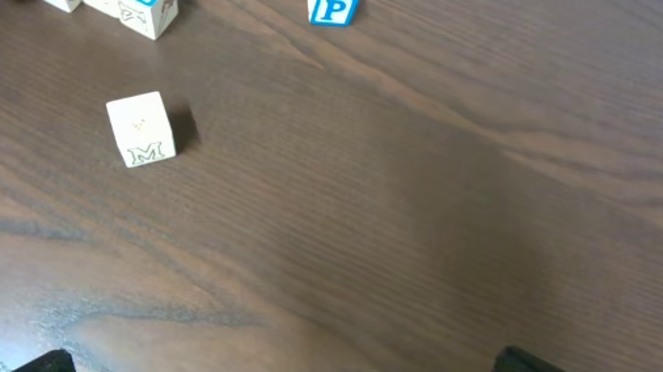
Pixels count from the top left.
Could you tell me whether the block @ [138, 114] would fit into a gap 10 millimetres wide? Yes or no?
no
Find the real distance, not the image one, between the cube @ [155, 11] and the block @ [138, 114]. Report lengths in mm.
80 millimetres
